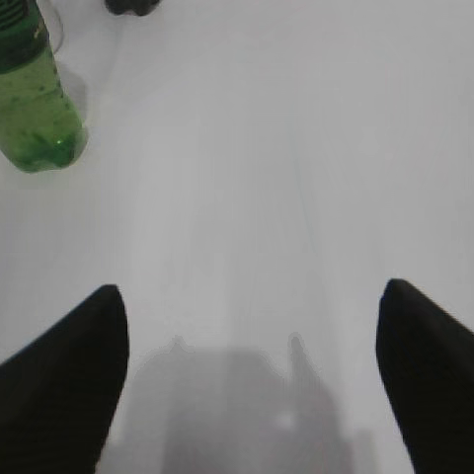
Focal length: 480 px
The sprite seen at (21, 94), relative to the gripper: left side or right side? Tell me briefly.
Left for the sprite seen at (21, 94).

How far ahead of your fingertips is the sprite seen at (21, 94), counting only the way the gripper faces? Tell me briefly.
About 0.213 metres along the axis.

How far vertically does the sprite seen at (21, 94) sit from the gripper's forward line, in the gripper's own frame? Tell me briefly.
Approximately 0.018 metres up.

